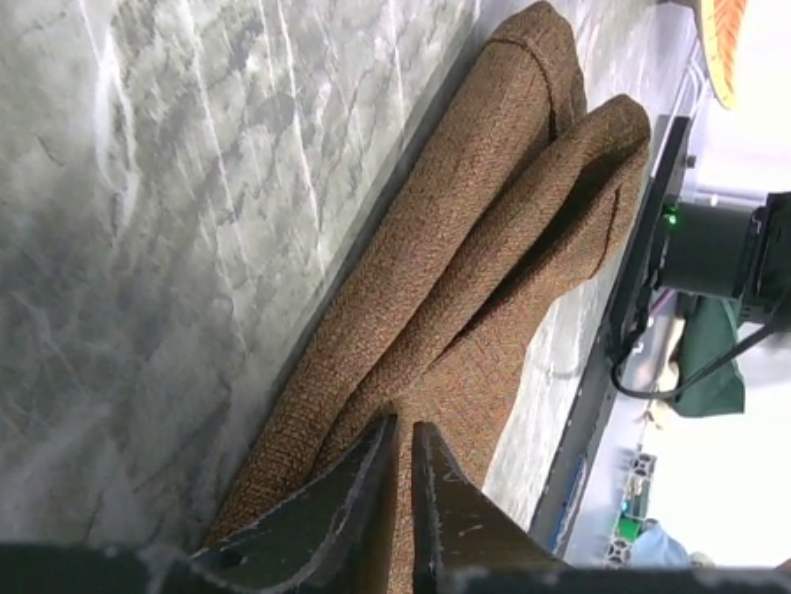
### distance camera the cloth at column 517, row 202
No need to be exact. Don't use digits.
Six inches.

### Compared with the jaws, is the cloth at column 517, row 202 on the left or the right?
Right.

